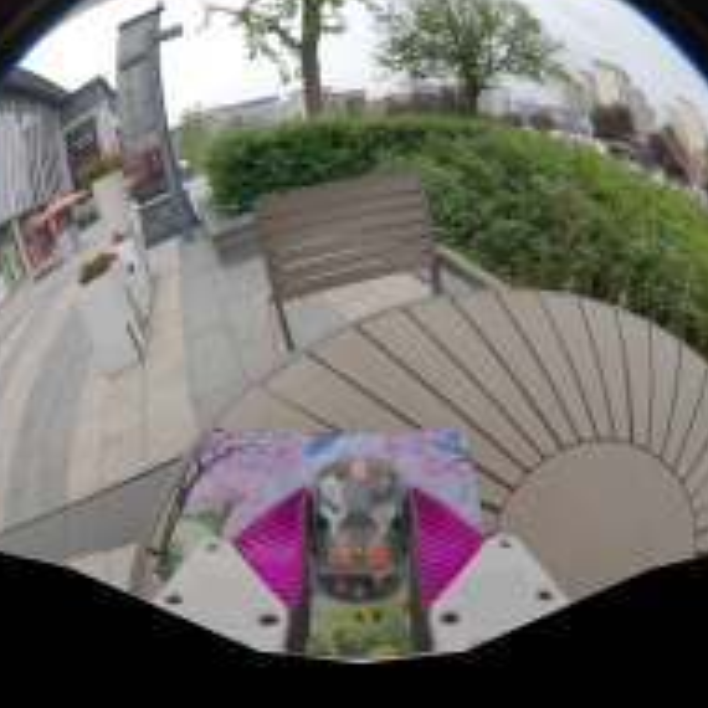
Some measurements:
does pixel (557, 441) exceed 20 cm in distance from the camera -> Yes
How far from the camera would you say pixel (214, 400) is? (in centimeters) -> Approximately 147.1 cm.
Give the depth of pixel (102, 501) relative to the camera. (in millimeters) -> About 1028 mm.
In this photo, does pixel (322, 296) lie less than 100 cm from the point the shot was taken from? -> No
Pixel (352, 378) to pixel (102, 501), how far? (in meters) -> Somewhere around 1.486 m.
